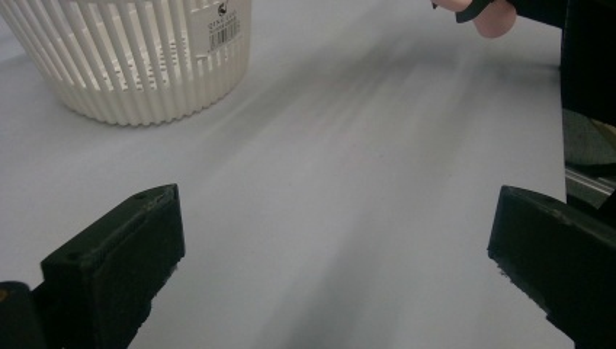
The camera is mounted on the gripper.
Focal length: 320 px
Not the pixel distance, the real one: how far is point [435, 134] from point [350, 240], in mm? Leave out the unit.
128
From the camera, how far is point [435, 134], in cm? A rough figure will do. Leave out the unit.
26
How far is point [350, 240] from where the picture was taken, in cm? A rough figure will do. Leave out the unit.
18
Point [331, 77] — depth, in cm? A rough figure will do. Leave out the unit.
29
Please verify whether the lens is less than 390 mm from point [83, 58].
yes
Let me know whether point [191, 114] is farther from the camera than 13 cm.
yes
